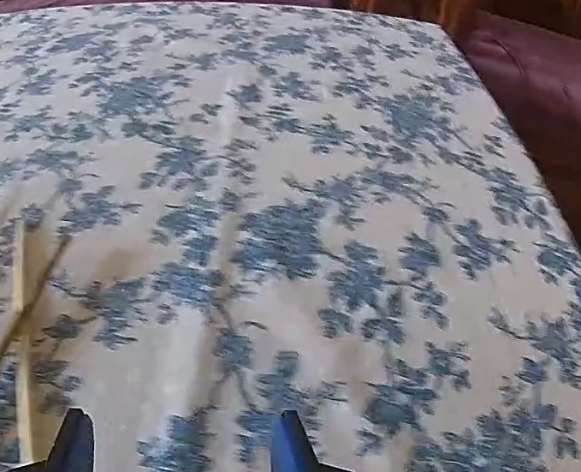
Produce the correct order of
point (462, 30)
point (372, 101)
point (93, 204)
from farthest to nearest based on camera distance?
1. point (462, 30)
2. point (372, 101)
3. point (93, 204)

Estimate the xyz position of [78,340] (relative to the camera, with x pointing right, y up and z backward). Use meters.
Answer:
(-0.098, -0.048, -0.226)

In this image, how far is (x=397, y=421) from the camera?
0.212 m

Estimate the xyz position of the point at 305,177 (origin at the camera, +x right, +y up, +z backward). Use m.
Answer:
(0.010, 0.037, -0.340)

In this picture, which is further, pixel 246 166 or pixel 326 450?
pixel 246 166

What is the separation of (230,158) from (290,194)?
0.053m

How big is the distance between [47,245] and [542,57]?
0.949 m

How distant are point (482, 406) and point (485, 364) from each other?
0.081ft

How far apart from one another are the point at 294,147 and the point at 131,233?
13.6 centimetres

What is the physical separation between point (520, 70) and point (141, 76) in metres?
0.638

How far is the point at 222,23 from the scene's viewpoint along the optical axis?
1.887 ft

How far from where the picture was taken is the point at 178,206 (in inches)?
12.11

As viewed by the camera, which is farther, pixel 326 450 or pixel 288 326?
pixel 288 326

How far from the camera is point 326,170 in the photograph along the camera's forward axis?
1.145 ft

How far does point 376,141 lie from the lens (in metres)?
0.385

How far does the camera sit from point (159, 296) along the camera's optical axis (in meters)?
0.252

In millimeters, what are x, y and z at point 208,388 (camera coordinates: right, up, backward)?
(-34, -64, -215)

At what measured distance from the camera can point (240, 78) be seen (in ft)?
1.488

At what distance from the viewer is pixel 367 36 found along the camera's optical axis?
0.573 m

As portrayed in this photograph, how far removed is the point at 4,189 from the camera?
311 millimetres

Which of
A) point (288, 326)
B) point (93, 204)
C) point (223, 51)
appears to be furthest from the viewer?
point (223, 51)

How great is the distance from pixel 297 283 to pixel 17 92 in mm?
335
